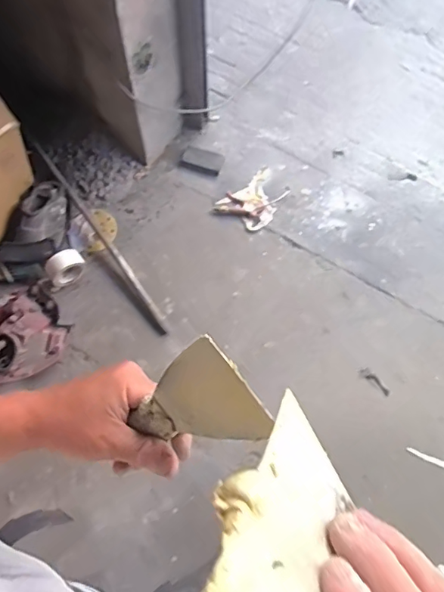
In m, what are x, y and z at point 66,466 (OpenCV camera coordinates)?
(-0.389, 0.427, 1.262)

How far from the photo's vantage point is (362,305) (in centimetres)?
143.2

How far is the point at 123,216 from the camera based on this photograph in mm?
1524

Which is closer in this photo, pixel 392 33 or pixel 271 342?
pixel 271 342

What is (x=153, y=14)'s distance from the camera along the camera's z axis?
1.194 m

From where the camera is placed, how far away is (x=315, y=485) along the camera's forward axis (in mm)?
241

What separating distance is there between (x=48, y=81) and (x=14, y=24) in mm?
160

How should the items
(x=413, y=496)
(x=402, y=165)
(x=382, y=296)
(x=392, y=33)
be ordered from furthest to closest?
(x=392, y=33)
(x=402, y=165)
(x=382, y=296)
(x=413, y=496)

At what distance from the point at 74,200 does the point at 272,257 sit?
606 mm

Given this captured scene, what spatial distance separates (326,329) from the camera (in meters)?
1.419

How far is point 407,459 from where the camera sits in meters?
1.334

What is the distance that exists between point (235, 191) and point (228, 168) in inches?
3.60

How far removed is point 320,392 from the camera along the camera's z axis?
4.514 ft

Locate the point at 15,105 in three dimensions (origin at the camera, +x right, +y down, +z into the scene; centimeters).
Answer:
(-55.5, -51.2, 137.3)

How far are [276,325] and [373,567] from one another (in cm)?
123.6

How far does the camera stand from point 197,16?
4.364 feet

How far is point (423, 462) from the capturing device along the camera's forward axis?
4.356ft

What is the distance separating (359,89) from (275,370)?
100.3cm

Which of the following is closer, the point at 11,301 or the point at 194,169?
the point at 11,301

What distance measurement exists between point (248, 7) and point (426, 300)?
1218 millimetres

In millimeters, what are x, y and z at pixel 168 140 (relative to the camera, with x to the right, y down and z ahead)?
(-166, -481, 1577)

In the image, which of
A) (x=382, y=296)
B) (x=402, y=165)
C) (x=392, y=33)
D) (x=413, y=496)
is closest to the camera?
(x=413, y=496)

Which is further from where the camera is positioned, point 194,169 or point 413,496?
point 194,169
